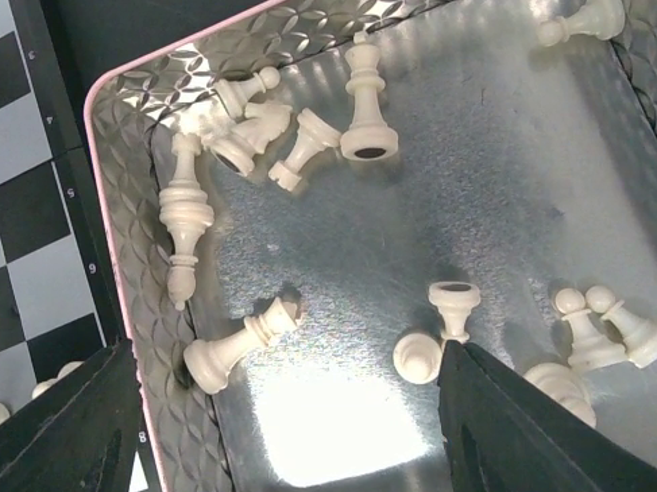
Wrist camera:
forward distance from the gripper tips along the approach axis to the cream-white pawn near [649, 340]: 46 mm
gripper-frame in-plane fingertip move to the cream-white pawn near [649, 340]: right 104 mm, down 32 mm
